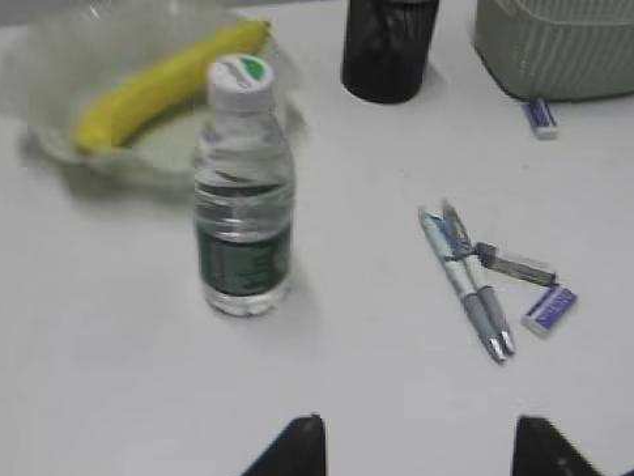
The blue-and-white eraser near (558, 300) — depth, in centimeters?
46.4

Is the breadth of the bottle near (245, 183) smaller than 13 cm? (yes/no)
yes

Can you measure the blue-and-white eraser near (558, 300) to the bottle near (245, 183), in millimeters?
242

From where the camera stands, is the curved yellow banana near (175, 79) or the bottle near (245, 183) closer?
bottle

